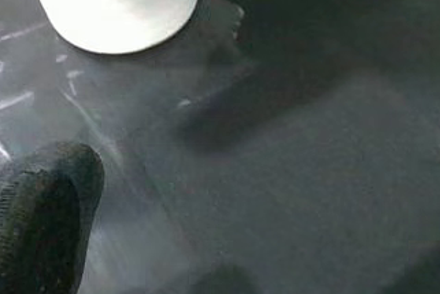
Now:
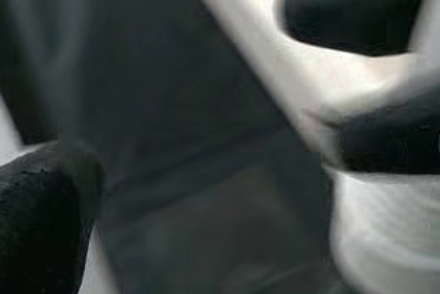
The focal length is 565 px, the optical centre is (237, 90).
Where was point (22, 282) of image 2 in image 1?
on the gripper
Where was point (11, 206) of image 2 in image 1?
on the gripper
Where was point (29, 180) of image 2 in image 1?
on the gripper
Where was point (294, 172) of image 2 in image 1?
out of view
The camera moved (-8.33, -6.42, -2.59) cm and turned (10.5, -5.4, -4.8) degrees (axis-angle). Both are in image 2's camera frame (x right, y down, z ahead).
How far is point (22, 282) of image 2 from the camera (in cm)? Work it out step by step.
In image 1: it moves with the camera, so can't triangulate
Depth by eye ≈ 7.0 cm
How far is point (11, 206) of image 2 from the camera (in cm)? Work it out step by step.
In image 1: it moves with the camera, so can't triangulate
Depth by eye ≈ 7.4 cm
